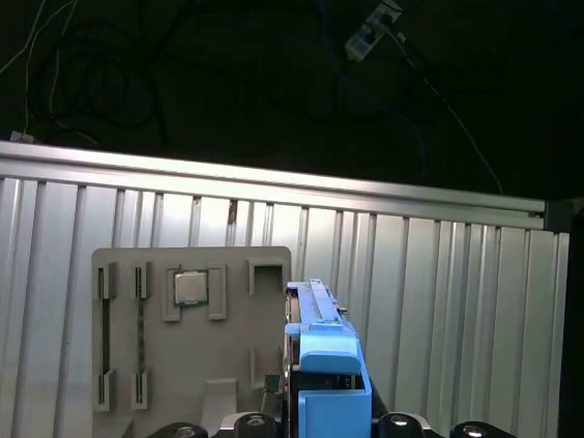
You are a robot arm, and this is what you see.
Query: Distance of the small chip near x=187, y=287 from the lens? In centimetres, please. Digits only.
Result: 42.4
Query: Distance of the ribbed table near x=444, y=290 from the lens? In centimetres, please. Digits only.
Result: 48.3
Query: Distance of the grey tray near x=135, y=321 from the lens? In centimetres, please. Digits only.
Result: 42.1
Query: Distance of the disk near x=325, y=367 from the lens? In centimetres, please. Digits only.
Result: 11.7
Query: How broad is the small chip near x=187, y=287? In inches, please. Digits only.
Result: 1.3
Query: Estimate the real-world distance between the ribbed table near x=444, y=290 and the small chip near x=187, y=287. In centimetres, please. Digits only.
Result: 29.3
